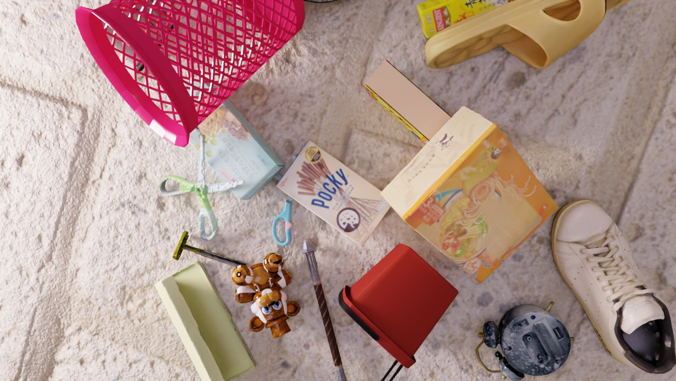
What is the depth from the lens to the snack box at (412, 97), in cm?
64.4
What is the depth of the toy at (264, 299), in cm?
69.9
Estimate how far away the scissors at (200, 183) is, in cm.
69.6
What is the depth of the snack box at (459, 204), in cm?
60.8
